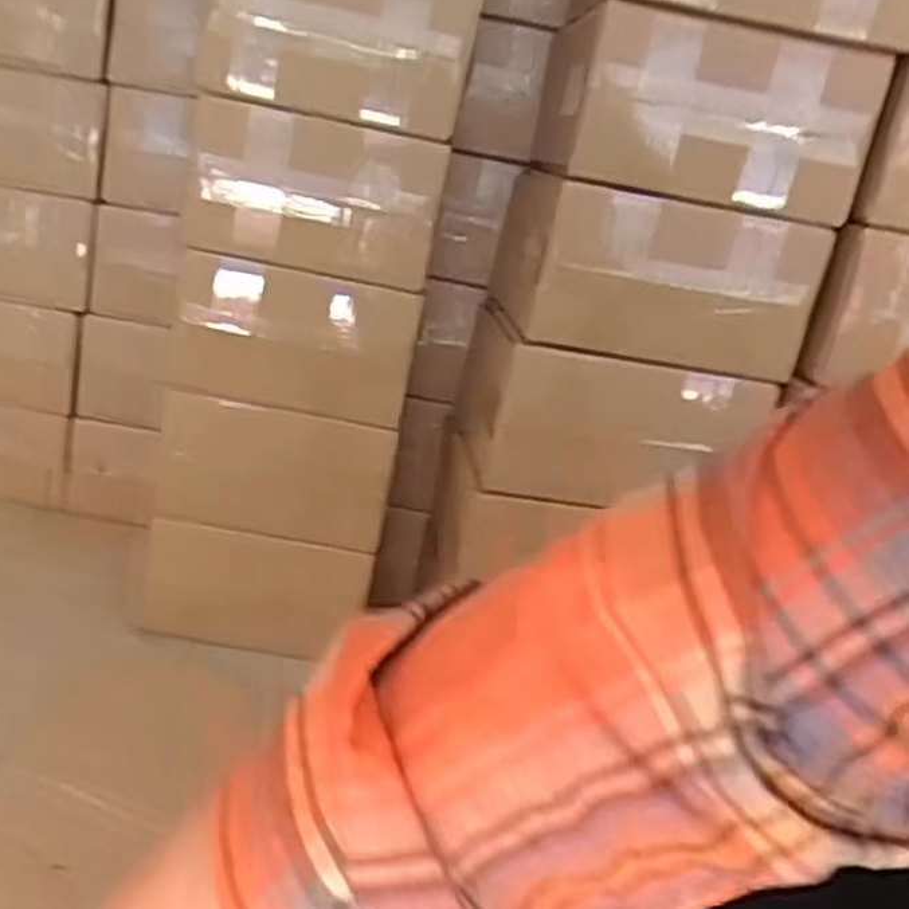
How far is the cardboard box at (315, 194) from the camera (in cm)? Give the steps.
Opposite edges: (191, 168), (436, 218)
Actual span ≈ 27.0 cm
Apparent span = √((436 − 191)² + (218 − 168)²) = 250 px
Focal length ≈ 920 px
Depth = focal length × actual span ÷ apparent span = 920 × 27.0 ÷ 250 = 99.4 cm
